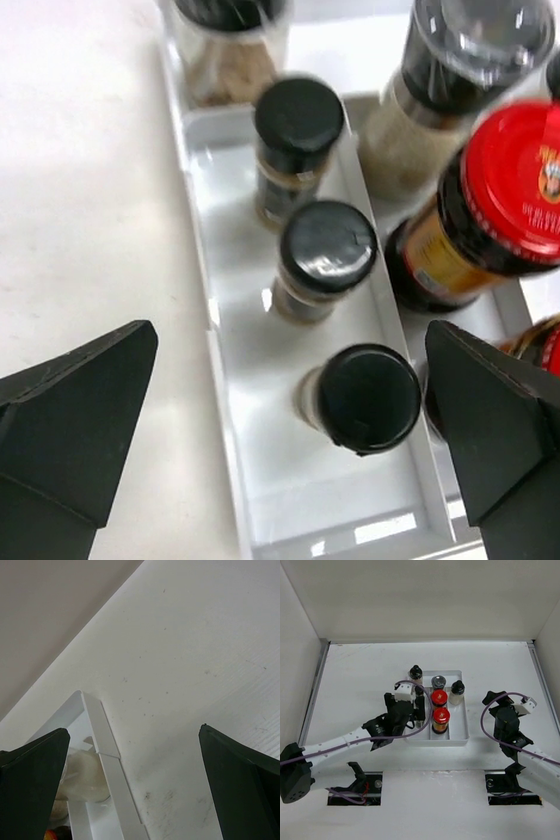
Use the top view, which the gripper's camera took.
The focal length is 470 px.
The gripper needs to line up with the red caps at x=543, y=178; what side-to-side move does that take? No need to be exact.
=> Estimate: 95 millimeters to the right.
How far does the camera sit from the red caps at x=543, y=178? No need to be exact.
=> The camera is 174 millimeters from the red caps at x=543, y=178.
